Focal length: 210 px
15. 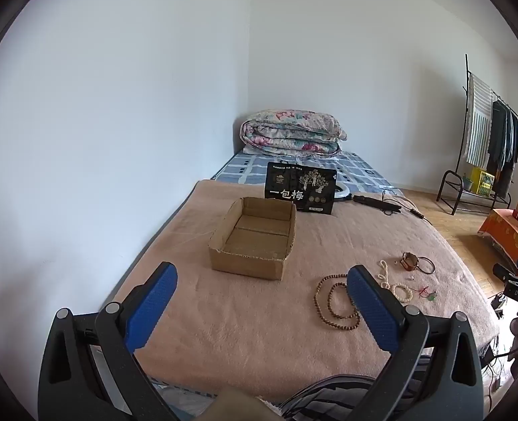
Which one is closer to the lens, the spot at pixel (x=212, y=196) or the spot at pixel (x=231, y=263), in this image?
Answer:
the spot at pixel (x=231, y=263)
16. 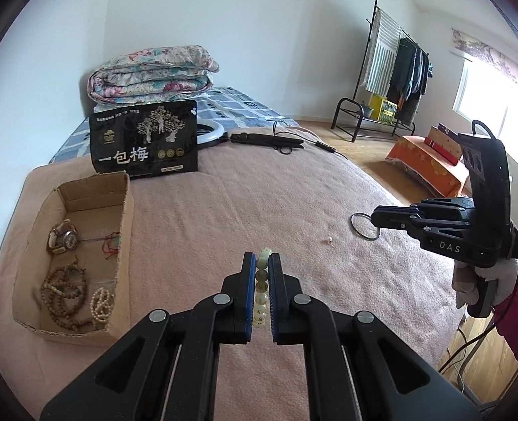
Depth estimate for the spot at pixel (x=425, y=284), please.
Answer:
around 27.1 cm
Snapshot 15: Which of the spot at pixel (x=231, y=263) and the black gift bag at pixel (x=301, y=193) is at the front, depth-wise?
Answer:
the spot at pixel (x=231, y=263)
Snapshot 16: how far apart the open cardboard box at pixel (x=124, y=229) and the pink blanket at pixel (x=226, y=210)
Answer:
around 17.4 cm
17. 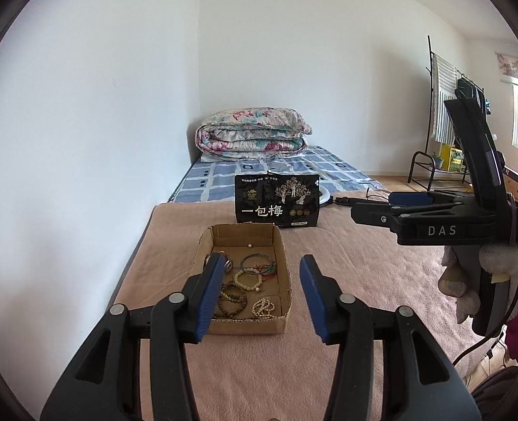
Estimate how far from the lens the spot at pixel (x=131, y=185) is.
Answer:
around 50.2 cm
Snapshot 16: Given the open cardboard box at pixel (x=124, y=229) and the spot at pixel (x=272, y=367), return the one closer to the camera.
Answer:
the spot at pixel (x=272, y=367)
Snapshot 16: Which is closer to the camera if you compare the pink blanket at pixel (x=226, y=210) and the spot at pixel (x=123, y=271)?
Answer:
the spot at pixel (x=123, y=271)
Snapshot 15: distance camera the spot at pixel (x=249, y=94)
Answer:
around 165.4 cm
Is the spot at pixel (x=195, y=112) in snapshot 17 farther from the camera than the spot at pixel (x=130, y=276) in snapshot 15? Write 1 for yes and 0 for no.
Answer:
1
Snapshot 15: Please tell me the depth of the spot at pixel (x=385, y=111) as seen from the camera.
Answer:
around 154.7 cm
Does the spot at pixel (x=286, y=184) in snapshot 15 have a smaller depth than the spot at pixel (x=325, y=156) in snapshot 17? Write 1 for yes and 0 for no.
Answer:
1
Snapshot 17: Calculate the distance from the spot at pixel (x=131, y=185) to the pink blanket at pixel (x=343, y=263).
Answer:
around 59.5 cm
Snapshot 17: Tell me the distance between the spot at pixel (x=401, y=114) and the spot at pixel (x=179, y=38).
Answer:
around 218.6 cm
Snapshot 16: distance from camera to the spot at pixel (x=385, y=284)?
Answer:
around 27.0 cm
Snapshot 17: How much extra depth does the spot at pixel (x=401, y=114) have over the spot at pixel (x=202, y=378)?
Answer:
around 143.3 cm
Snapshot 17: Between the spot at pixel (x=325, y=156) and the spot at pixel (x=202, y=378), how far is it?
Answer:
around 146.0 cm
